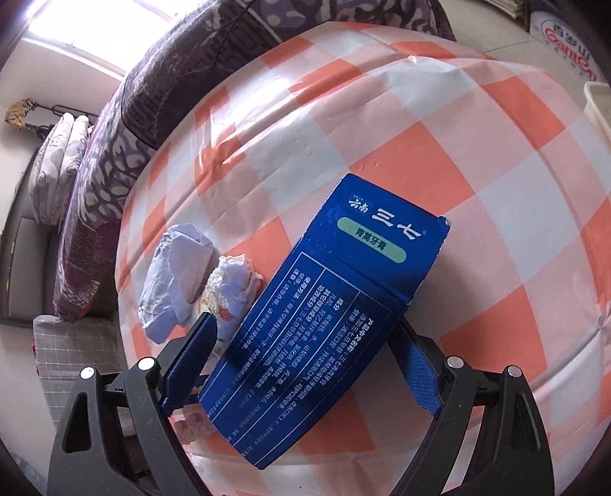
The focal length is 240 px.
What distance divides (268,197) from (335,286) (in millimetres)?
95

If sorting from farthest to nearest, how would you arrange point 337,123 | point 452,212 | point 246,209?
point 246,209
point 337,123
point 452,212

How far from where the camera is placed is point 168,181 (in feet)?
0.763

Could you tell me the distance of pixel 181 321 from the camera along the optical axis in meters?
0.147

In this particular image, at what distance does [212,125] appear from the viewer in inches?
8.32

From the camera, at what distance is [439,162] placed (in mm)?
109

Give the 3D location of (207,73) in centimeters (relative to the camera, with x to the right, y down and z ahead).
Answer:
(-13.0, -25.1, 24.0)

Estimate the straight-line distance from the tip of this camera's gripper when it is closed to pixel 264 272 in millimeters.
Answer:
41

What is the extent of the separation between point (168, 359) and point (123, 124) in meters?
0.397

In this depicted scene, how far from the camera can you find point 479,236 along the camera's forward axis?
9.6cm

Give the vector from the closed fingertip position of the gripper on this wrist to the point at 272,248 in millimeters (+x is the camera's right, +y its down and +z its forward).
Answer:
(-19, -37, 25)

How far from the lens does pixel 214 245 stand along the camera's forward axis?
18.0cm

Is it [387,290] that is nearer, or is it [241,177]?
[387,290]

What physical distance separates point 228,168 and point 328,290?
136 mm

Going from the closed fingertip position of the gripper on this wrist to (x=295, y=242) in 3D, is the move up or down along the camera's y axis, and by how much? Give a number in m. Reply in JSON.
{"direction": "up", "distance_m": 0.041}

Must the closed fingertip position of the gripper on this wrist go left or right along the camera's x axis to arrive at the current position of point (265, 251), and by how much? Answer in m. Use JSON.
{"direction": "left", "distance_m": 0.023}

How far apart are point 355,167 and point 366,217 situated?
0.180 feet

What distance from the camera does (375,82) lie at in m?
0.126

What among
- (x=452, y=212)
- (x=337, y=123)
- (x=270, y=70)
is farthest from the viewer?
(x=270, y=70)

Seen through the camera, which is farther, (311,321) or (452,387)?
(311,321)

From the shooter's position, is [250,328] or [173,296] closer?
[250,328]

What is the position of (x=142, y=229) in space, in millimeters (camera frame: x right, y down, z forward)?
(-199, -30, 246)

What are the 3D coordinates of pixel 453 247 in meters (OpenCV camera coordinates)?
(0.078, -0.003, 0.103)

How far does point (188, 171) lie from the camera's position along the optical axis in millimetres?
208

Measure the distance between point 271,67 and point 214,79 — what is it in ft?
0.371

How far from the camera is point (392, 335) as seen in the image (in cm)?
9.9

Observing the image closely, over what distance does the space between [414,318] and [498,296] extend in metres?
0.048
